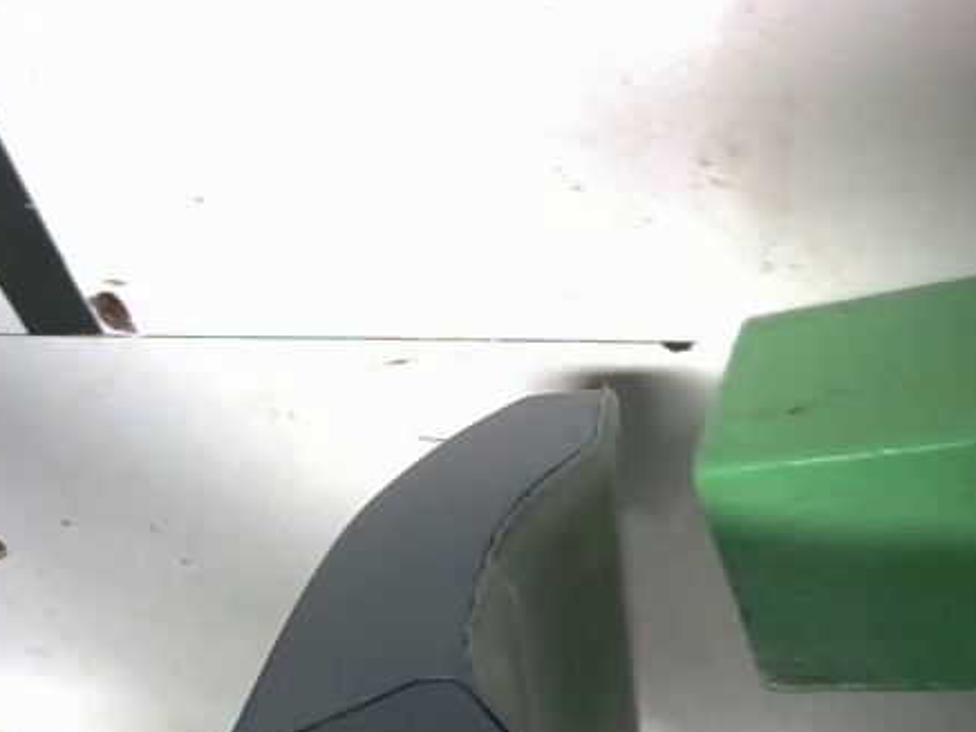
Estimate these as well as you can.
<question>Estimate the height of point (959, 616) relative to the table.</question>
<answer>Approx. 1.6 in</answer>
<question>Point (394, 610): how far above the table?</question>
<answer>Approx. 2.7 in</answer>
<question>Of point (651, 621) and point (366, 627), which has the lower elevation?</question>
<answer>Point (651, 621)</answer>
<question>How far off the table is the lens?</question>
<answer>Approx. 4.8 in</answer>
